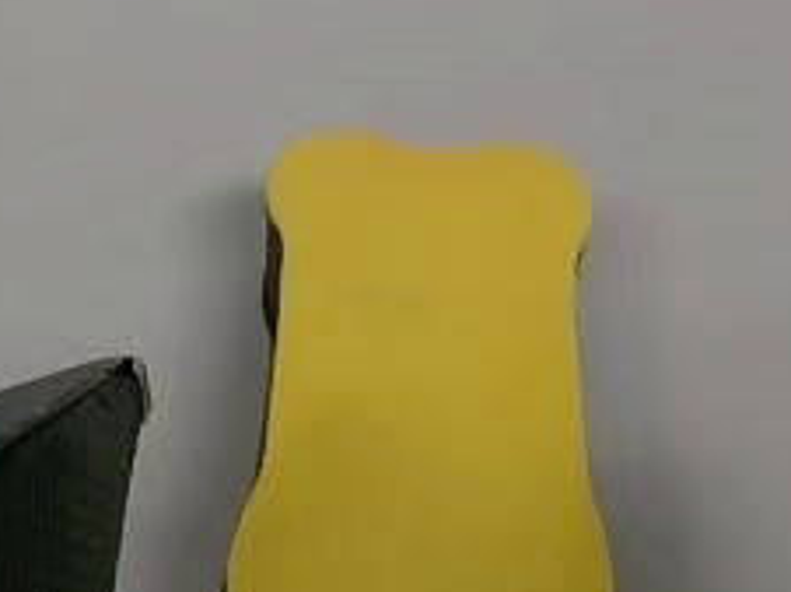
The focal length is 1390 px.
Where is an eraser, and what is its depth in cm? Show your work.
Position in the image: (414, 439)
Opposite edges: (264, 433), (589, 461)
Span in the image = sqrt((589 - 264)**2 + (461 - 433)**2) = 326 px
Real span ~ 3.1 cm
Distance = focal length * real span / span in the image = 1390 * 3.1 / 326 = 13.2 cm
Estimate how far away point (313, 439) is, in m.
0.13
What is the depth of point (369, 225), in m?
0.15
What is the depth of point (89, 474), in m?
0.09
